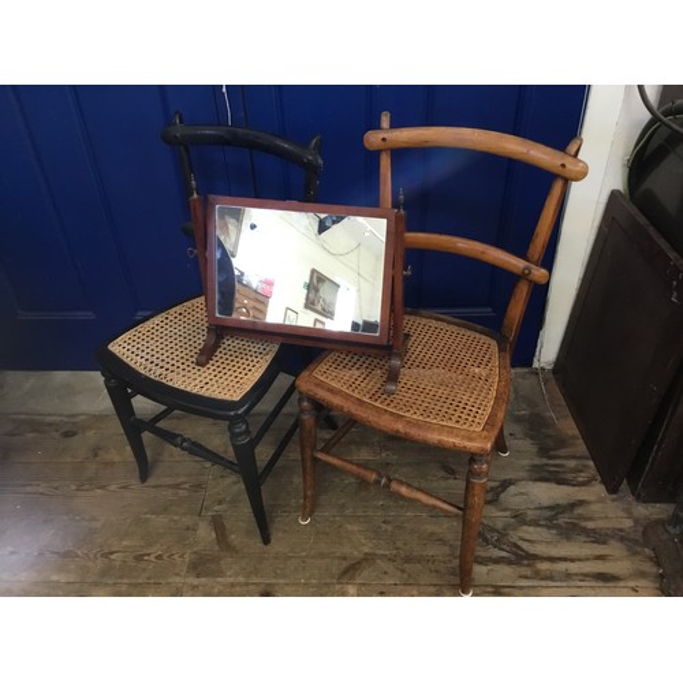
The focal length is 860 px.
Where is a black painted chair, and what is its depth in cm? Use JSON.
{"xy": [186, 331], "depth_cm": 177.8}
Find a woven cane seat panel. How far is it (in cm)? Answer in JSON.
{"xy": [425, 376], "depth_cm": 164.5}
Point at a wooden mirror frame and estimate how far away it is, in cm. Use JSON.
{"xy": [288, 329], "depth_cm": 164.2}
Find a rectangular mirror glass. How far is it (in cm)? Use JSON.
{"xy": [299, 269], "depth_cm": 160.1}
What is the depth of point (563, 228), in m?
1.983
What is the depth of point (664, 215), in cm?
172.3
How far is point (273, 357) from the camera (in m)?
1.708
